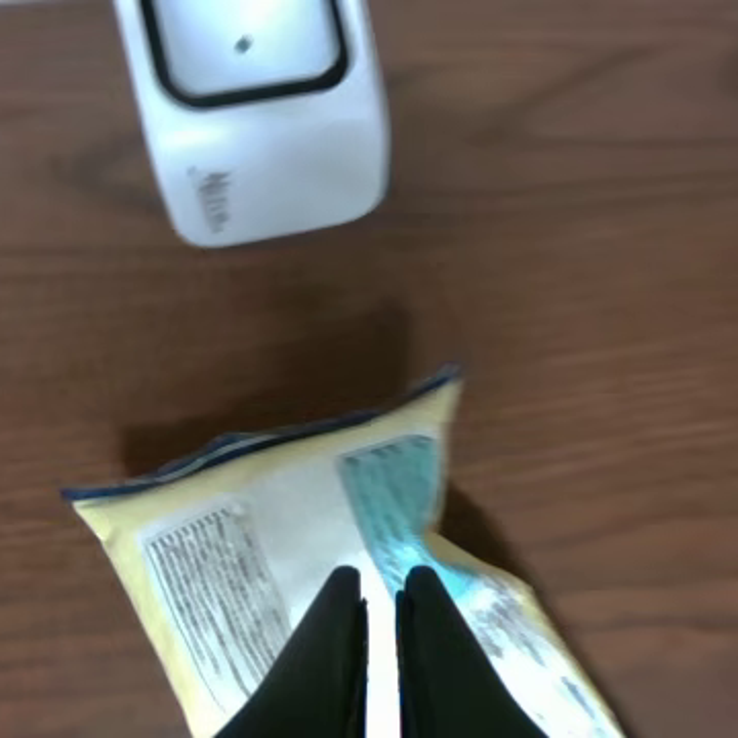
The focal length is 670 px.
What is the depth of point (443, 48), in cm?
33.0
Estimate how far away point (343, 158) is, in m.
0.247
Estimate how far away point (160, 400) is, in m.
0.266
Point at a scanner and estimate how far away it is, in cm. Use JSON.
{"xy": [255, 70], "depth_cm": 23.6}
